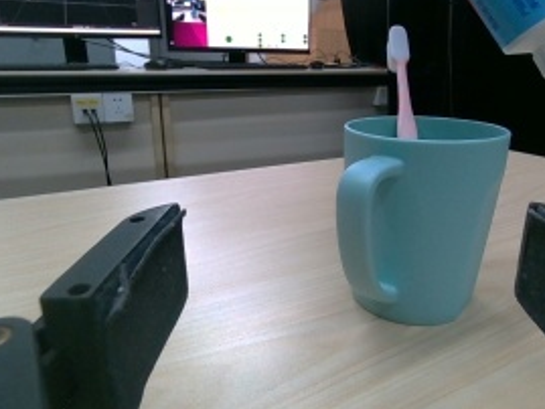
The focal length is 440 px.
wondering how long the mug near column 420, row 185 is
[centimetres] close to 12.4 cm
